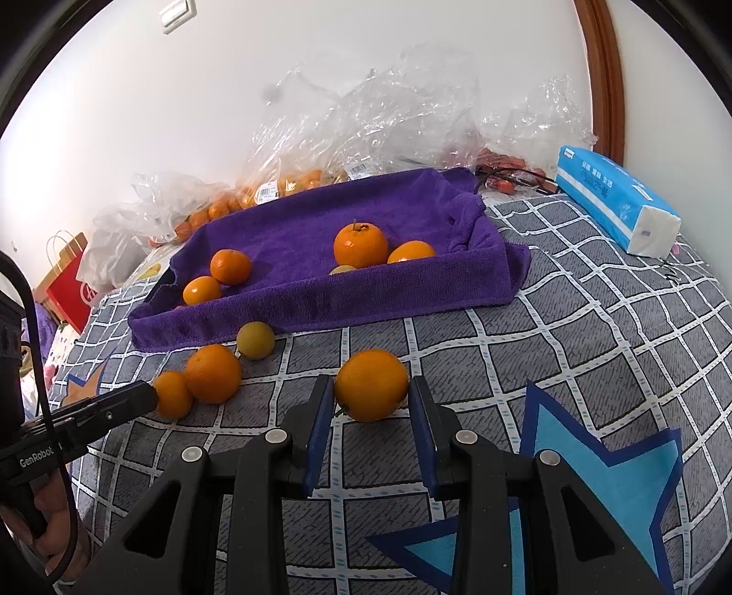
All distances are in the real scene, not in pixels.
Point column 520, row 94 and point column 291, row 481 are 592 mm apart.
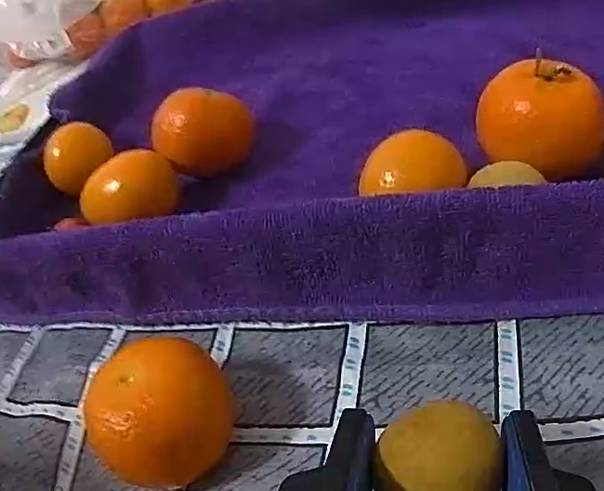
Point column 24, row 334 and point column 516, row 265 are 180 mm apart.
